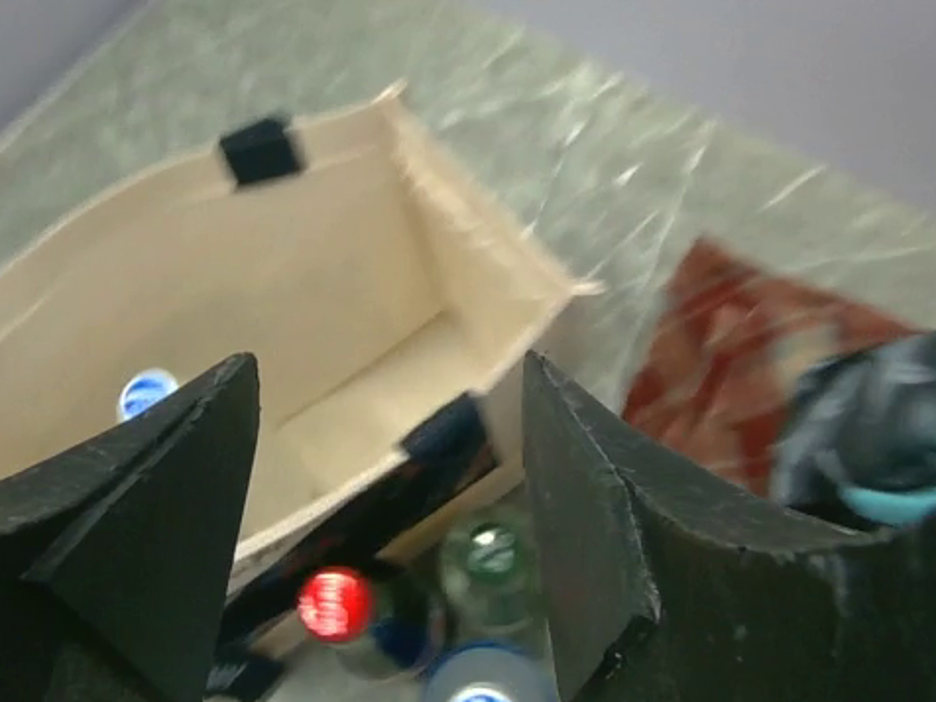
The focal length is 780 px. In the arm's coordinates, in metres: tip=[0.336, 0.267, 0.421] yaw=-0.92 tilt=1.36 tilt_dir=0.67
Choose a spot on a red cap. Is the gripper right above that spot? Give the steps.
Red cap: at (335, 598)
Where the gripper would land: (473, 551)
Gap right in the image ≈ -0.047 m
Gap up in the image ≈ -0.027 m
Image right, in the arm's axes = (cos(yaw), sin(yaw)) = (cos(-0.92), sin(-0.92)) = (0.606, -0.796)
Image up, in the arm's axes = (-sin(yaw), cos(yaw)) = (0.796, 0.606)
Move = gap right × image right + gap up × image up = -0.047 × (0.606, -0.796) + (-0.027) × (0.796, 0.606) = (-0.050, 0.021) m
Target = tip + move = (0.336, 0.267) + (-0.050, 0.021) = (0.286, 0.288) m
Length of the move = √((-0.050)² + 0.021²) = 0.054 m
Lined up (within 0.02 m)? 0.054 ≥ 0.02, so no
